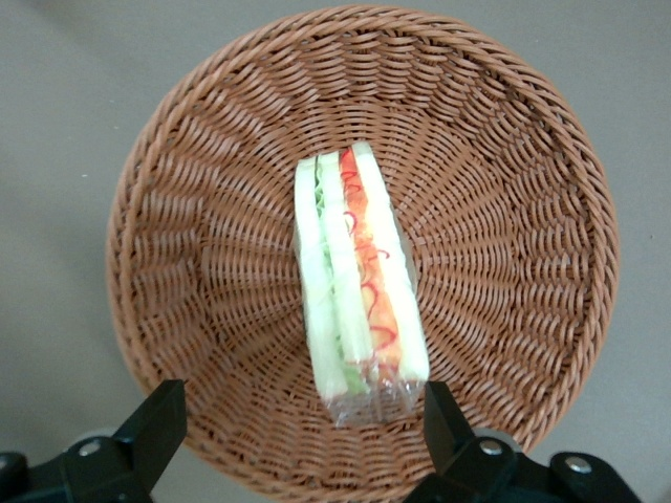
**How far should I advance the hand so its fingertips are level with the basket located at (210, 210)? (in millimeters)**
Roughly 119 mm ahead of the tips.

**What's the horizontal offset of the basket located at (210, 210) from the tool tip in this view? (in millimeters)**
72 mm to the left, more or less.

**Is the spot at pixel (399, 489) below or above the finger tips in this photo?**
The spot at pixel (399, 489) appears below the finger tips in the photo.

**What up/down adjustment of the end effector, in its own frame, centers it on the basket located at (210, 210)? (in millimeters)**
The gripper should go 65 mm up.

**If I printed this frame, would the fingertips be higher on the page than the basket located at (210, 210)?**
No.

